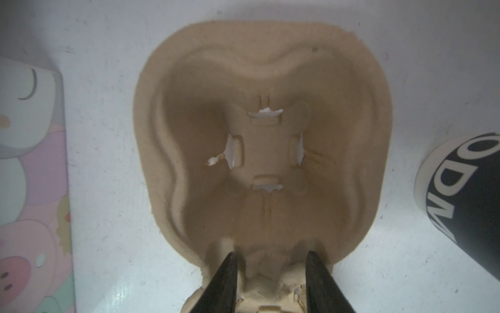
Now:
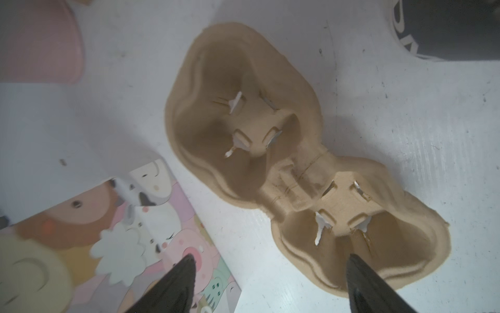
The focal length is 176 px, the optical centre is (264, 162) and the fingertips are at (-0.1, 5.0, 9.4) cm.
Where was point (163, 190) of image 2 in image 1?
[21, 135]
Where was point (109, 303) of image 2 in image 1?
out of view
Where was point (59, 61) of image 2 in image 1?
out of view
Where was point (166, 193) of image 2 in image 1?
[26, 142]
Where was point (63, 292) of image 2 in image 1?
out of view
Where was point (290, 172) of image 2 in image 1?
[280, 264]
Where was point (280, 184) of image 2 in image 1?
[253, 264]
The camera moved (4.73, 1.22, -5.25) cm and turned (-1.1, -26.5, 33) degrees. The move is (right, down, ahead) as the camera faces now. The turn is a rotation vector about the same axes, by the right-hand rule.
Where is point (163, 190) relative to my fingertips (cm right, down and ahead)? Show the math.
In image 1: (21, 135)
Lens distortion: small, but non-square pixels can throw off triangulation
Depth ≈ 19.4 cm
Right of the camera ≈ -11.2 cm
Down from the camera ≈ 2.9 cm
Offset = (right, down, depth) - fingertips = (-11.2, 2.9, 19.4) - (-0.1, 5.0, 9.4) = (-11.1, -2.1, 10.0) cm
Between the fingers? no
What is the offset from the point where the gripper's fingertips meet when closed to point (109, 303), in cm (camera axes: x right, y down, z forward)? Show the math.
In image 1: out of view, so can't triangulate
Depth ≈ 12.5 cm
Right of the camera ≈ -11.2 cm
Down from the camera ≈ 9.4 cm
Offset = (right, down, depth) - fingertips = (-11.2, 9.4, 12.5) - (-0.1, 5.0, 9.4) = (-11.1, 4.4, 3.1) cm
Between the fingers? no
